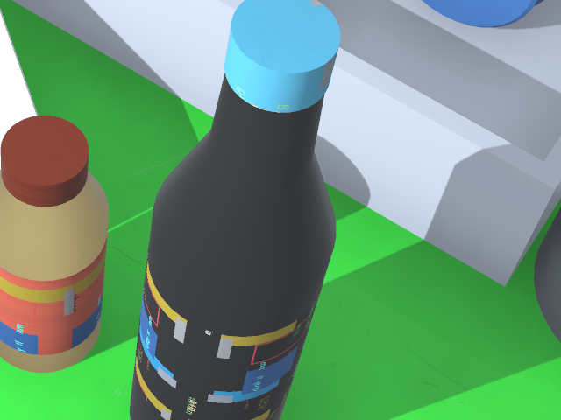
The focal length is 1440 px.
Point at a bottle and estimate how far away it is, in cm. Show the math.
Position in the image: (242, 230)
Endpoints: (155, 201), (336, 223)
Span in pixels = √((336 − 155)² + (223 − 201)²) = 182 px
True span ≈ 5.8 cm
Depth = focal length × true span ÷ span in pixels = 1440 × 5.8 ÷ 182 = 45.9 cm
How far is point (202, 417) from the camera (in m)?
0.516
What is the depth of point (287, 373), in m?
0.511
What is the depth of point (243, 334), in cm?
46.6
